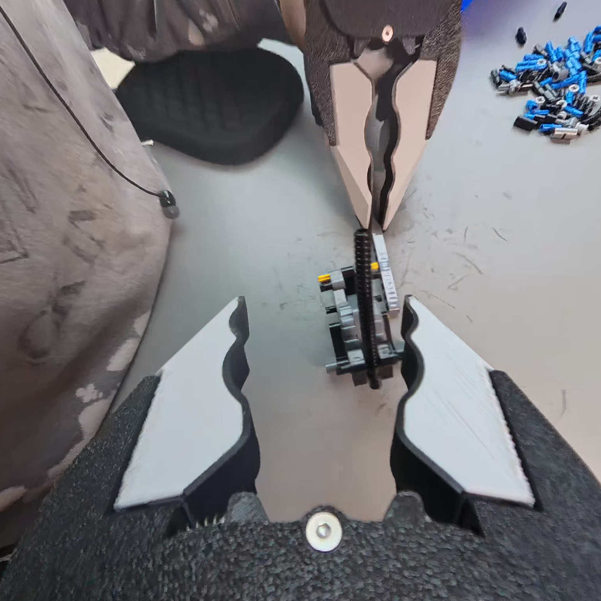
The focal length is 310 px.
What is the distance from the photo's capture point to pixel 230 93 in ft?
1.03

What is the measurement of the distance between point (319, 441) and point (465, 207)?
0.687ft

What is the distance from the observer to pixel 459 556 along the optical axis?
4.3 centimetres

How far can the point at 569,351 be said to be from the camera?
7.47 inches

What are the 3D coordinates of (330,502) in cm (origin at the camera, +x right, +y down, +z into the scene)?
(1.9, 12.8, 18.5)

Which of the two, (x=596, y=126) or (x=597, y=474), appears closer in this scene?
(x=597, y=474)

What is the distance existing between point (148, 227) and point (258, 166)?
0.11m

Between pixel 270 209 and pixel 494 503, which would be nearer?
pixel 494 503

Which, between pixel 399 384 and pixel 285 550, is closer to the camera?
pixel 285 550

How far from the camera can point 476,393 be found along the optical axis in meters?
0.08

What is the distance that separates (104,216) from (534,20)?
16.22 inches

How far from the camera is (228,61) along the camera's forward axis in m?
0.33

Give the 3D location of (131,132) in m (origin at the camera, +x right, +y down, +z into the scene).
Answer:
(-0.126, -0.125, 0.265)

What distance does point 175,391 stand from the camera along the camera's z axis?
8.5 cm

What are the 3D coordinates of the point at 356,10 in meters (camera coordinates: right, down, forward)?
(0.032, -0.154, 0.183)

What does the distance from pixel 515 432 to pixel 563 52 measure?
1.216ft

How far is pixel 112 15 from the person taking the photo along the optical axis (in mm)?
310

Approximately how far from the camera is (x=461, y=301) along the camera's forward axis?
0.712 ft

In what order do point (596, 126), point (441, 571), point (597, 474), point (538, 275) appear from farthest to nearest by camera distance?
point (596, 126)
point (538, 275)
point (597, 474)
point (441, 571)

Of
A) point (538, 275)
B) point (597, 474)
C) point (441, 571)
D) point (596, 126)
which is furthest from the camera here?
point (596, 126)

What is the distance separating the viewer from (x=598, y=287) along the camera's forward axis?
201 mm

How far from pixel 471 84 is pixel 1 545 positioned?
52.7 centimetres

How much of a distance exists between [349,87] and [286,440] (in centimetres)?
22.5
